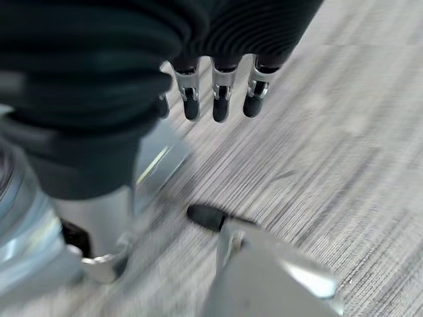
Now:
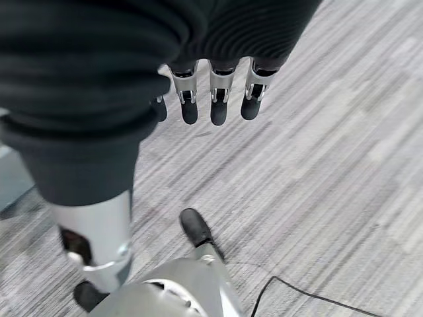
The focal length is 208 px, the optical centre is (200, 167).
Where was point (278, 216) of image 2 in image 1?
[409, 274]
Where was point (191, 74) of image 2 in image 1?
on the gripper
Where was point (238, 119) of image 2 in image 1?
[319, 146]
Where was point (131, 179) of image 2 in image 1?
on the gripper
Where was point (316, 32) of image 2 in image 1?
[392, 21]
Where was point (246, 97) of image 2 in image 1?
on the gripper
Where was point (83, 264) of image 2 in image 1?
on the gripper
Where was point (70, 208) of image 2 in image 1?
on the gripper
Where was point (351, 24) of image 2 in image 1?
out of view
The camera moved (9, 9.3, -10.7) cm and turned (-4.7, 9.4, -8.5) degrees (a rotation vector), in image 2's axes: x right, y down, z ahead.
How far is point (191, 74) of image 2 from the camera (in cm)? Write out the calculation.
In image 1: it moves with the camera, so can't triangulate
Depth by eye ≈ 13.9 cm
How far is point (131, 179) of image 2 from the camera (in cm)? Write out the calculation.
In image 1: it moves with the camera, so can't triangulate
Depth by eye ≈ 7.3 cm
